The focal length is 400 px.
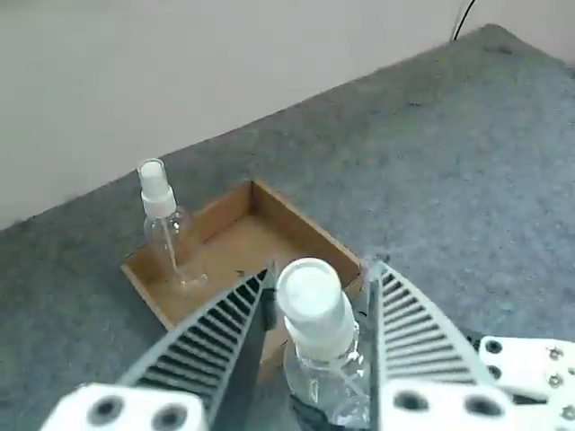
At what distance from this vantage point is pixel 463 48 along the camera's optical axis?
63.7 centimetres

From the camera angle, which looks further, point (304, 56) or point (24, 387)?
point (304, 56)

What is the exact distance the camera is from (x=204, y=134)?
51.7 centimetres

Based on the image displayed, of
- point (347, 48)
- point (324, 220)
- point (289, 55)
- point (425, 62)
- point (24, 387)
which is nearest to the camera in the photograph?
point (24, 387)

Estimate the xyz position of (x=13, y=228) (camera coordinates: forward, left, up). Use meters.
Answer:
(0.448, 0.301, -0.015)

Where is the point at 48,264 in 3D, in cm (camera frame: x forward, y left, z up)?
(41.3, 24.2, -5.0)

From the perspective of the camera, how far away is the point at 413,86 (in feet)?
1.894

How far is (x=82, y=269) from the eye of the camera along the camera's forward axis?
1.333ft

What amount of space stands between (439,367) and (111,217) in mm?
430

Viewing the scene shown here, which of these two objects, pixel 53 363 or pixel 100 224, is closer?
pixel 53 363

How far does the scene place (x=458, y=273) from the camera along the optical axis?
37.7 centimetres

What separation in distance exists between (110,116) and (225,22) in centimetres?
16.0

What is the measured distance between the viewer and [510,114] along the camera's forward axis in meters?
0.522

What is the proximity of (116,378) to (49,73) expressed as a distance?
0.928 ft

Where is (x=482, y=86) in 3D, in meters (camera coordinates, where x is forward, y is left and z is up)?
(0.566, -0.271, 0.178)

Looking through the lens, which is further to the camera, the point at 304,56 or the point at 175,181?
the point at 304,56

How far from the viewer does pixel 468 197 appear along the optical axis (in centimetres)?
43.7

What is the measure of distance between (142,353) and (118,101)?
0.259 m

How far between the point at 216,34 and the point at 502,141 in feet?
1.171

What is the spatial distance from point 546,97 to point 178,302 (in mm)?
531

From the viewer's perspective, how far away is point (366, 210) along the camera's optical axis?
434mm

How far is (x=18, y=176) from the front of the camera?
0.424 m

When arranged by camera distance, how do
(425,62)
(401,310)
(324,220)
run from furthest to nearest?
(425,62) > (324,220) > (401,310)
